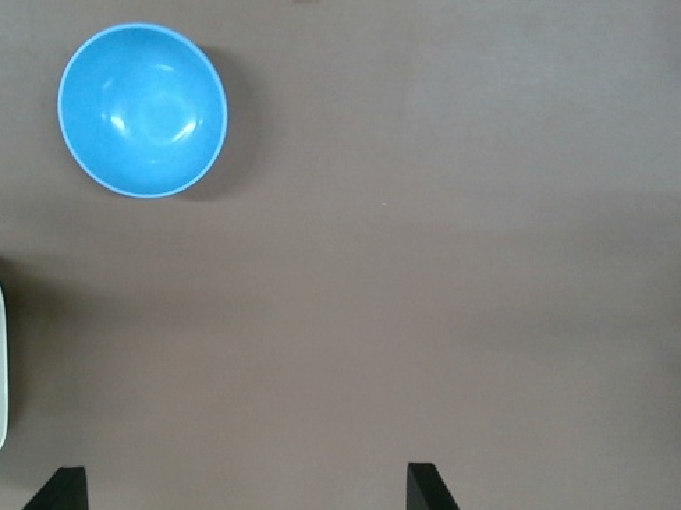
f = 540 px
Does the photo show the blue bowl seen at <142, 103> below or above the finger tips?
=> above
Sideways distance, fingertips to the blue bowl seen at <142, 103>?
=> 11.5 cm left
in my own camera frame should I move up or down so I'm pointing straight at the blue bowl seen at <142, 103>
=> up
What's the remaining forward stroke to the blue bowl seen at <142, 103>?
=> 32.7 cm
